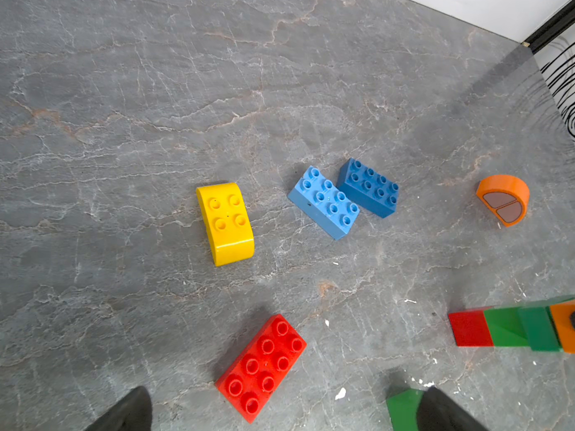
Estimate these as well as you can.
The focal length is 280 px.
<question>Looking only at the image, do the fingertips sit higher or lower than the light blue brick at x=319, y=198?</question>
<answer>Lower</answer>
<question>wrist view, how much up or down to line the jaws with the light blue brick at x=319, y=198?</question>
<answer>Up: 3 millimeters</answer>
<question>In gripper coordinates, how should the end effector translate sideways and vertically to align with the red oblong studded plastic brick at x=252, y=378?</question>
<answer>Left: 24 millimeters, then down: 79 millimeters</answer>
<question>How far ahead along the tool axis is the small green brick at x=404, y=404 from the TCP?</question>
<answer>Approx. 85 millimeters</answer>
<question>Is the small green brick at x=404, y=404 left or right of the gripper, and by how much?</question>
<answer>Right: 97 millimeters</answer>
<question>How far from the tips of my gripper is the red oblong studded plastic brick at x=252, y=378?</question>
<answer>Approx. 107 millimeters</answer>
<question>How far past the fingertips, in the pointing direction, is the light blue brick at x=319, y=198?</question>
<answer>Approx. 184 millimeters</answer>
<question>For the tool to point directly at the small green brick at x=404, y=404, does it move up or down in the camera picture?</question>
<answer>Down</answer>
